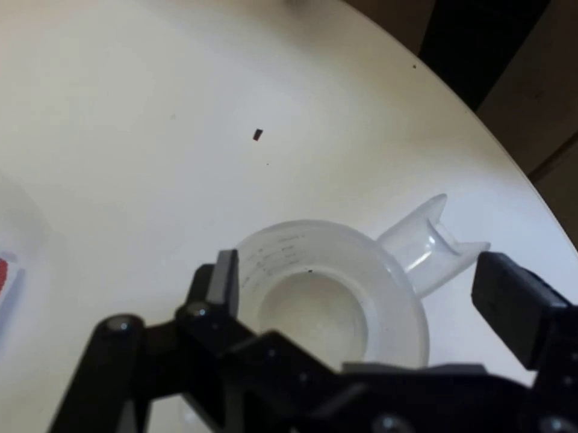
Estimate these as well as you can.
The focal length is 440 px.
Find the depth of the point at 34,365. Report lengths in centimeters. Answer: 25.8 centimeters.
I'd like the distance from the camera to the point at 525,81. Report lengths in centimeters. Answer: 101.7 centimeters.
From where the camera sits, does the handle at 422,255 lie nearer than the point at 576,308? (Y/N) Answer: N.
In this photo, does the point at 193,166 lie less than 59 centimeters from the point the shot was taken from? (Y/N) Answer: Y.
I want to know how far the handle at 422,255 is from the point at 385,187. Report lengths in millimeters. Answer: 46 millimeters.
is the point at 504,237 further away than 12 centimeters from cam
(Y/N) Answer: Y.
